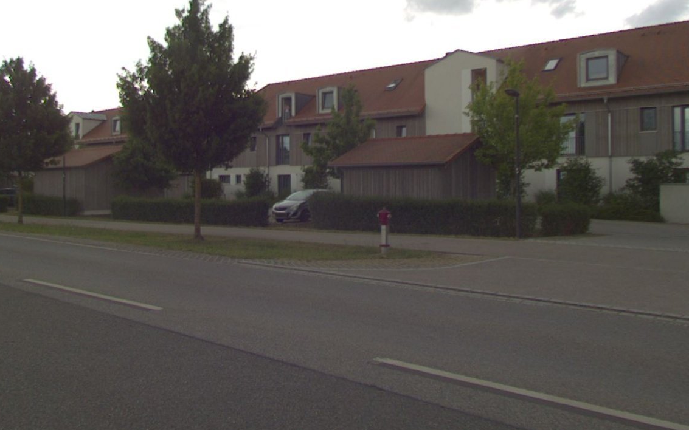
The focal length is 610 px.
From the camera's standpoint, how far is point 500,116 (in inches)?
860

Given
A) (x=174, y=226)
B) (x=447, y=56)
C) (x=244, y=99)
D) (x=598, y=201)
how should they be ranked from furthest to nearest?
(x=447, y=56), (x=598, y=201), (x=174, y=226), (x=244, y=99)

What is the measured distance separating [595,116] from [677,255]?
1931 cm

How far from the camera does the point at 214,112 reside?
1712cm

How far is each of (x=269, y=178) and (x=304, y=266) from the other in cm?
3462

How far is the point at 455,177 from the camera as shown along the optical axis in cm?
2272

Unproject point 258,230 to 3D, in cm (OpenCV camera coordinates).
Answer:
(-328, 58, 2295)

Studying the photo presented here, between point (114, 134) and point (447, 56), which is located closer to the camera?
point (447, 56)

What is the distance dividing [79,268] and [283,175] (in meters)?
34.8

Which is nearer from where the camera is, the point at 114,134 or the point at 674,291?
the point at 674,291

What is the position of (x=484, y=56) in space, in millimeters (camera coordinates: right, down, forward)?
(7888, -8882, 35453)

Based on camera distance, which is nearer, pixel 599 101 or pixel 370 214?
pixel 370 214

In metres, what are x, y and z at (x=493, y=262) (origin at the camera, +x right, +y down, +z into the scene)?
(3.04, 0.92, 13.20)

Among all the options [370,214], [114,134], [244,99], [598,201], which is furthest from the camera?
[114,134]

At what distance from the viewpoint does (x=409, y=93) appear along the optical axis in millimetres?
39800

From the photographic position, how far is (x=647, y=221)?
93.4 ft

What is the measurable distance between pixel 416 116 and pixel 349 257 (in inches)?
982

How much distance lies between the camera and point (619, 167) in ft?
105

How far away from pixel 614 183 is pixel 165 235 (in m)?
22.6

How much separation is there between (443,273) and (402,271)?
741 millimetres

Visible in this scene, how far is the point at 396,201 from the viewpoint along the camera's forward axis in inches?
819

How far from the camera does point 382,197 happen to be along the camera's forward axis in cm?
2119

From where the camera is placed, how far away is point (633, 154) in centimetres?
3142
